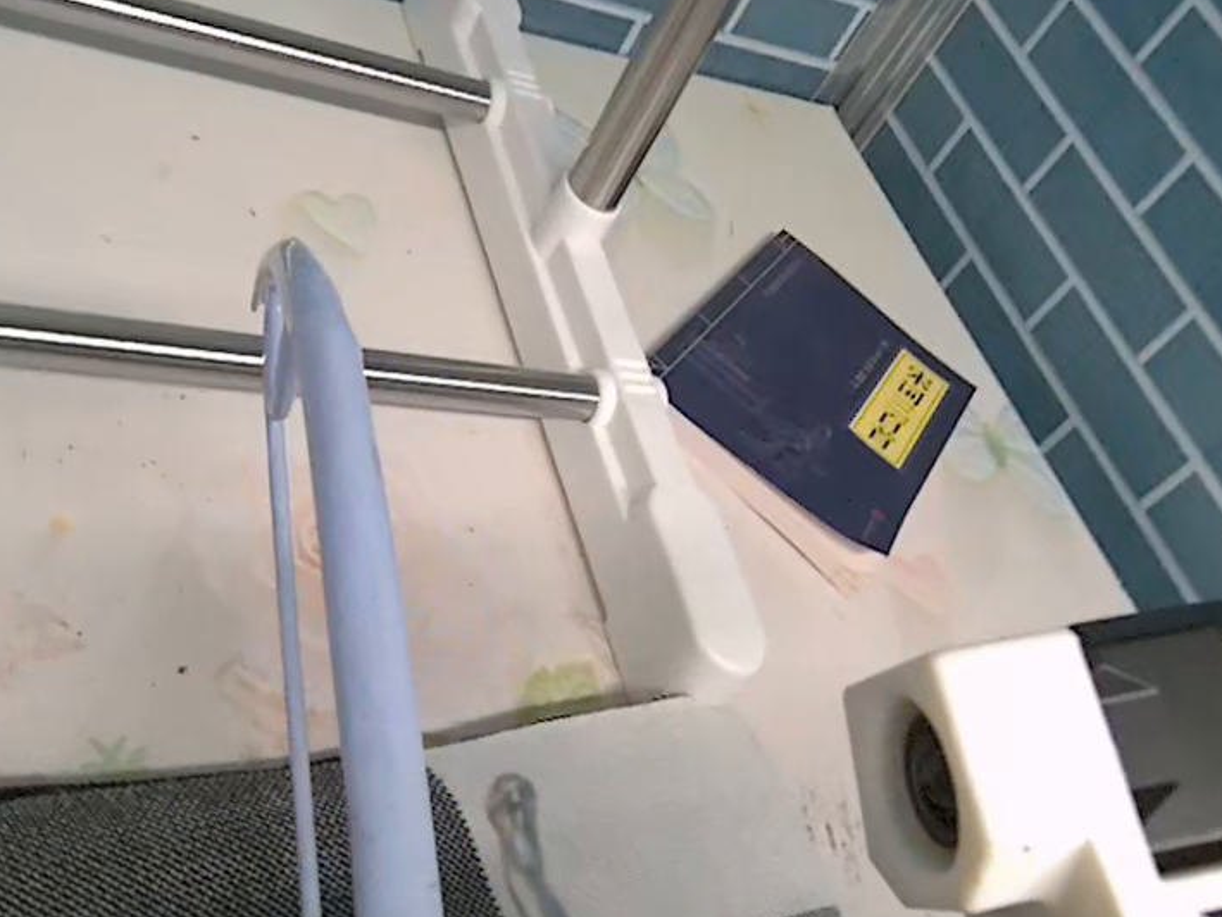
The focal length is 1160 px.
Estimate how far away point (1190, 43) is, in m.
0.605
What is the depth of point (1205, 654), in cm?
15.3
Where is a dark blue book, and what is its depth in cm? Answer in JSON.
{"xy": [797, 369], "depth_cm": 55.1}
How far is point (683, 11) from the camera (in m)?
0.396
